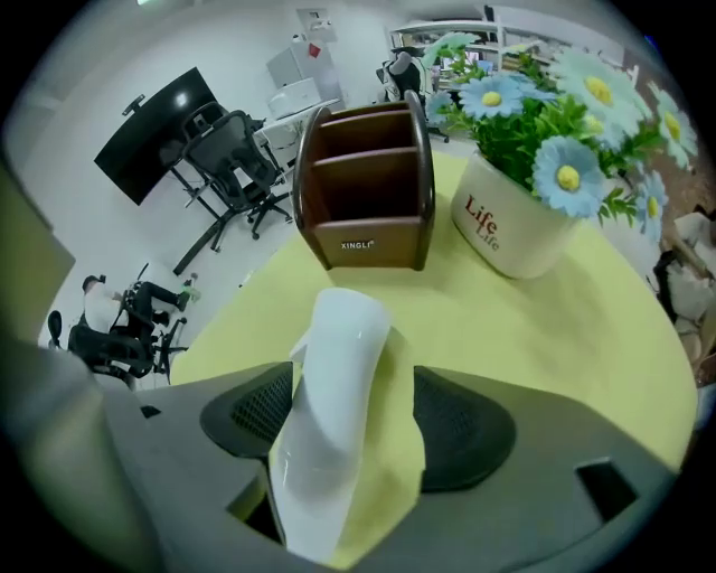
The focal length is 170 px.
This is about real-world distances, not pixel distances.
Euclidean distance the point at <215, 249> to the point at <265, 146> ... 49.8 inches.
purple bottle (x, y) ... Not found.
